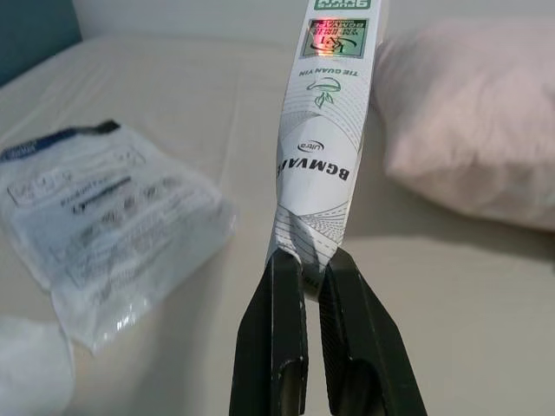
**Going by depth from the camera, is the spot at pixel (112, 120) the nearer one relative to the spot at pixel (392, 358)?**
No.

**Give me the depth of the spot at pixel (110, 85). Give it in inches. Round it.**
25 inches.

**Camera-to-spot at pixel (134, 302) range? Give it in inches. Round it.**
11 inches.

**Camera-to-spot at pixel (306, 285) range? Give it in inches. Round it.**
4 inches.

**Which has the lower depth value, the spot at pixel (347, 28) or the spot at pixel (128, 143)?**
The spot at pixel (347, 28).

